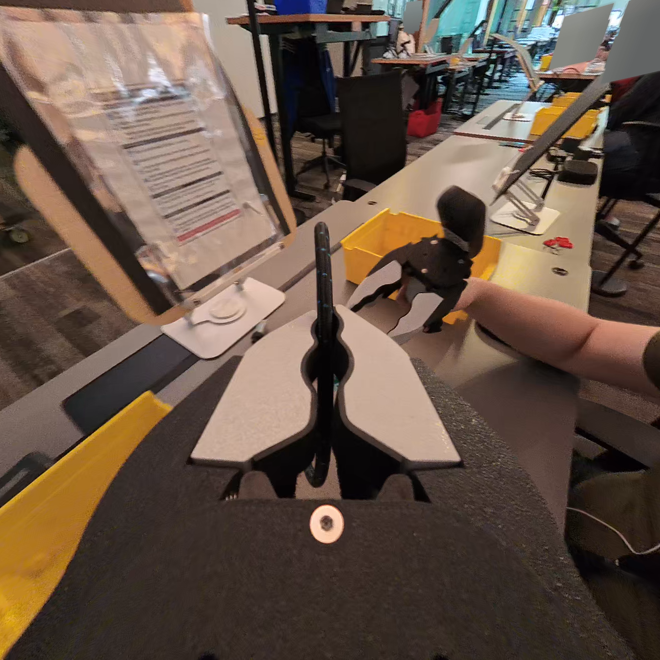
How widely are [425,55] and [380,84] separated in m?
3.221

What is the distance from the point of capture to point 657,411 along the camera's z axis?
47.29 inches

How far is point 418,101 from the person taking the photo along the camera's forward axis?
14.553 feet

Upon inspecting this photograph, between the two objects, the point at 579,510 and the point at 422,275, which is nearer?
the point at 422,275

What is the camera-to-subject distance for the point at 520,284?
660 millimetres

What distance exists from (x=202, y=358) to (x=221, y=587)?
52.1 cm

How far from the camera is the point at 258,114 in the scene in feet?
16.071

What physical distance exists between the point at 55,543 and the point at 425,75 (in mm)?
5813

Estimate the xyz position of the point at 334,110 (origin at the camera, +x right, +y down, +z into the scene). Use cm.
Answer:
(5.2, -227.4, 287.4)

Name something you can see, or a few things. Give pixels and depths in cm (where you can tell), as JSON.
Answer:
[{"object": "tilted document stand", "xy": [142, 161], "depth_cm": 34.9}, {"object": "black braided HDMI cable", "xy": [323, 282]}]

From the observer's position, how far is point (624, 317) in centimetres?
157.0

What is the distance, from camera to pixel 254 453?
65 millimetres

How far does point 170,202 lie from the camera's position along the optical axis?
381 millimetres

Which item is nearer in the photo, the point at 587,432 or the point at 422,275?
the point at 422,275

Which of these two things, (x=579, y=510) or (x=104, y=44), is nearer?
(x=104, y=44)

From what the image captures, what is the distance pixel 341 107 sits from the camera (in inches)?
51.76

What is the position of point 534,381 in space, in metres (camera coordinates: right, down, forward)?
(0.353, 0.088, 0.477)

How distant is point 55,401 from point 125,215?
346 mm
